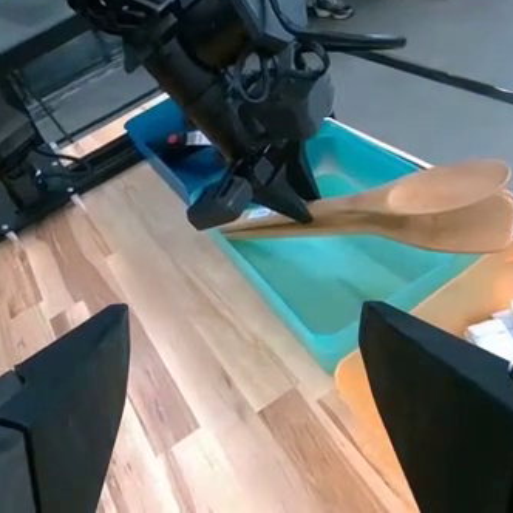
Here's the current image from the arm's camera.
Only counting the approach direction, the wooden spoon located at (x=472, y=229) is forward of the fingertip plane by 0.255 metres.
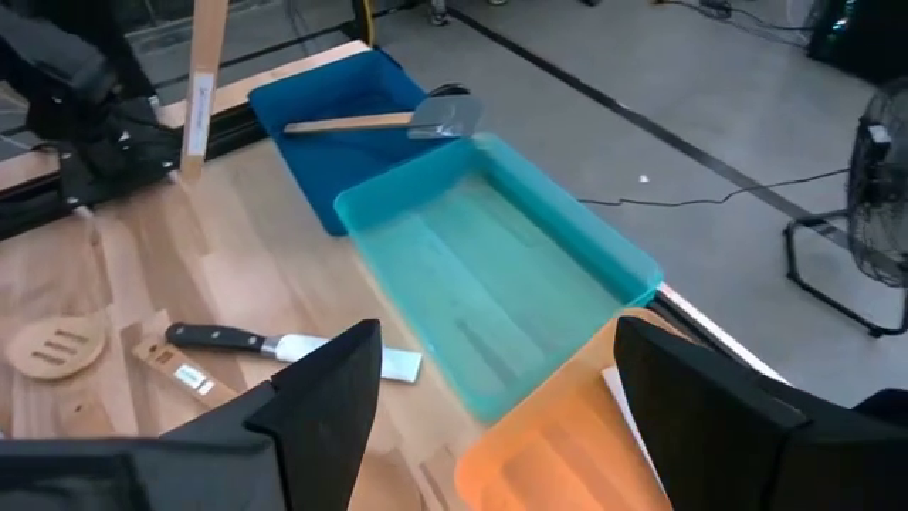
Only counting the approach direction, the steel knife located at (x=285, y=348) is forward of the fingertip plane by 0.253 metres.
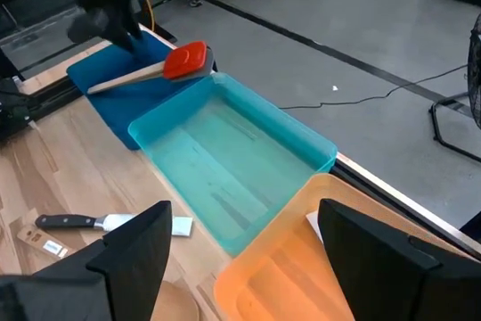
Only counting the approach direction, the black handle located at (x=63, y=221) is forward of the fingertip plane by 0.262 metres.
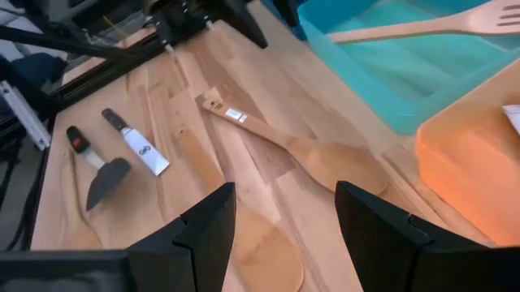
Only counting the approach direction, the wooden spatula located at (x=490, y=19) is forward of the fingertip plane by 0.200 metres.
